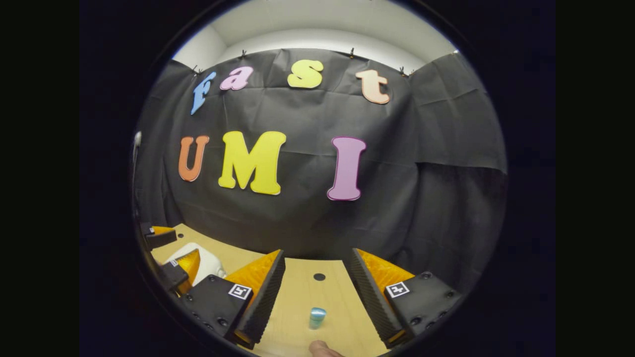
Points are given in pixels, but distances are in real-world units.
how far the spot at (215, 126) from the spot at (292, 142)
Tell me briefly. That's roughly 0.506m.
how far the spot at (406, 102) from the spot at (192, 103)
Tell me briefly. That's roughly 1.462m.
how far the spot at (431, 110) from the spot at (358, 140)
Tell me briefly. That's roughly 0.567m.
Less than 0.3m from the camera: is that where the spot at (292, 142) is? Yes or no? No
The spot at (406, 102) is how far from the camera? Tell me briefly. It's about 0.757m away.
From the camera, how far is the spot at (215, 126)? Tell me briefly. It's 0.754m away.
